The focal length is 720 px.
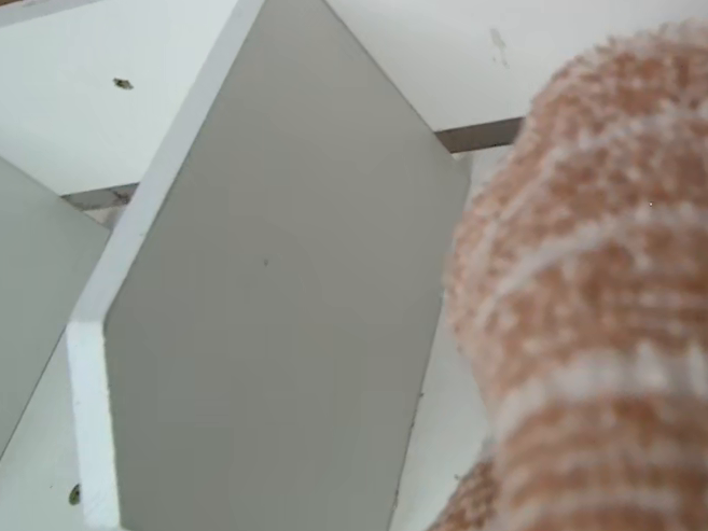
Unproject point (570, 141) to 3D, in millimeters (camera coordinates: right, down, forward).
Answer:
(17, -9, 55)

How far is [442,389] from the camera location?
255 mm

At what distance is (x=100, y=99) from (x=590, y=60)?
0.276 metres

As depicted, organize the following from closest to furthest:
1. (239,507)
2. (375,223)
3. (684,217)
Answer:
(684,217) → (239,507) → (375,223)

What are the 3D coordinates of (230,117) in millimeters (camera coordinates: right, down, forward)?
(-28, -35, 200)

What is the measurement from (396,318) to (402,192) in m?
0.039

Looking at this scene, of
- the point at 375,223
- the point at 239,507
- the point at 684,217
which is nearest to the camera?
the point at 684,217

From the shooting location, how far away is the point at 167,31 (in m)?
0.264

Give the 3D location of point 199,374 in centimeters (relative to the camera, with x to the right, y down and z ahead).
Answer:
(-3.1, 2.1, 19.3)

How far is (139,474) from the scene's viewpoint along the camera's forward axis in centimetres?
18.2

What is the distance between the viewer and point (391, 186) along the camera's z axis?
250 millimetres

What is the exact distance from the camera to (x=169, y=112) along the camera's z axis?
11.98 inches

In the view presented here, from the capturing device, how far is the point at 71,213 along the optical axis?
390 mm

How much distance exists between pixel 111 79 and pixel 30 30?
27 millimetres

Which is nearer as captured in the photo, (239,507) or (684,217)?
(684,217)

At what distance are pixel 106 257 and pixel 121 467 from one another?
4.1 cm

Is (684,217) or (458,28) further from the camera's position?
(458,28)

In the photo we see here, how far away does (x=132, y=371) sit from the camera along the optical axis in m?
0.180

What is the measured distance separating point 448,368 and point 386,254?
0.043m

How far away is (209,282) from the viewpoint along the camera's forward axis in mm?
195

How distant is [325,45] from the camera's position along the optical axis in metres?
0.228
